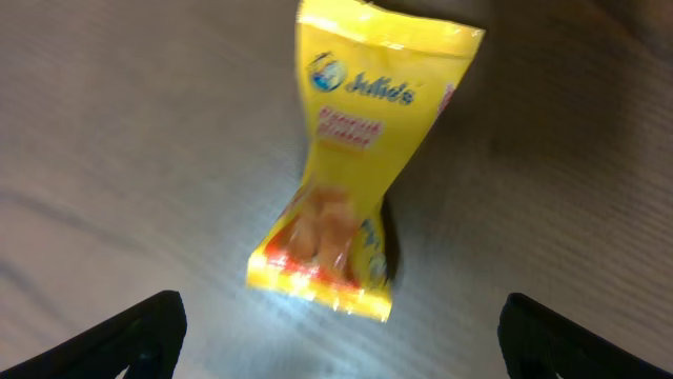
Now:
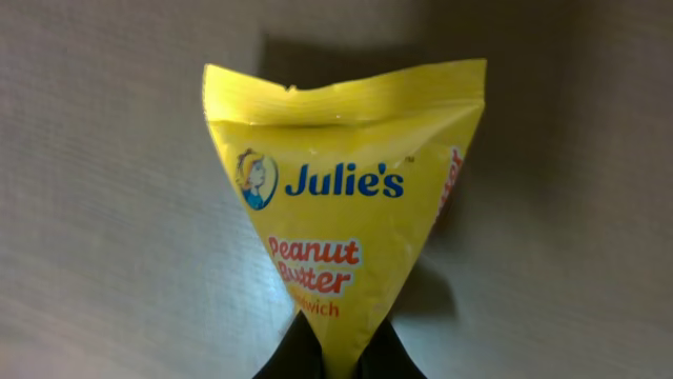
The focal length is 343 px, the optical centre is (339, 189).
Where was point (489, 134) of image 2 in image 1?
[520, 162]
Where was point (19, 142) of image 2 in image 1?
[183, 112]
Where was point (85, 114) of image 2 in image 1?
[236, 100]
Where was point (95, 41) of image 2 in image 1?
[256, 53]
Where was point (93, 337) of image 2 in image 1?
[196, 264]
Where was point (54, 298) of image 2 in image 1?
[175, 229]
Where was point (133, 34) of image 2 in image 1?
[284, 52]
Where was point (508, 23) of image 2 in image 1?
[545, 89]
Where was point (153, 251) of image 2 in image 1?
[259, 206]
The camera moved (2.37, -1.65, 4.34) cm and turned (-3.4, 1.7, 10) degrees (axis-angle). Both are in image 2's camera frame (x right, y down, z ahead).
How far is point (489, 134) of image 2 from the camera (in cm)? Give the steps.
Match in image 1: (520, 162)
Lens distortion: small
Without the rotation = (520, 162) rotated by (3.4, -1.7, -10) degrees = (500, 112)
Shift in y = 112 − 134 = -22 px
Pixels from centre = 112 − 189 = -77 px
Depth = (focal length × move down − pixels from centre × move ahead) ÷ shift = (343 × (-1.65) − (-77) × 4.34) ÷ (-22) = (-565.95 − (-334.18)) ÷ (-22) = -231.77 ÷ (-22) = 10.5 cm
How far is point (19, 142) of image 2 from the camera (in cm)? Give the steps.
Match in image 1: (183, 112)
Lens distortion: small
Without the rotation = (183, 112) rotated by (3.4, -1.7, -10) degrees = (155, 119)
Shift in x = 155 − 19 = 136 px
Pixels from centre = 155 − 339 = -184 px
Depth = (focal length × move right − pixels from centre × move ahead) ÷ shift = (343 × 2.37 − (-184) × 4.34) ÷ 136 = (812.91 − (-798.56)) ÷ 136 = 1611.47 ÷ 136 = 11.8 cm
